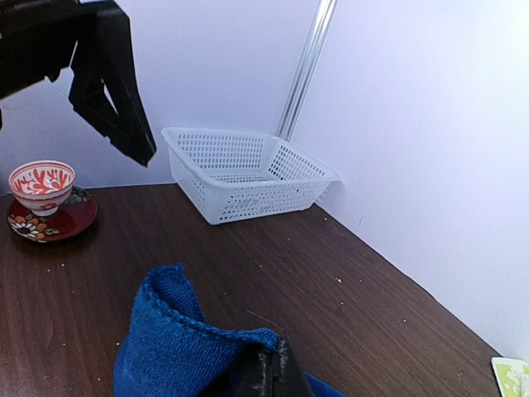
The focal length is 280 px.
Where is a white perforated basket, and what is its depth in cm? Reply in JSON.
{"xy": [270, 169], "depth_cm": 76.8}
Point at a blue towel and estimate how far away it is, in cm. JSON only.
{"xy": [171, 355], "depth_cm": 8.0}
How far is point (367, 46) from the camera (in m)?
0.57
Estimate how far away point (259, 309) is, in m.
0.36
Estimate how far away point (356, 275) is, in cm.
49.2
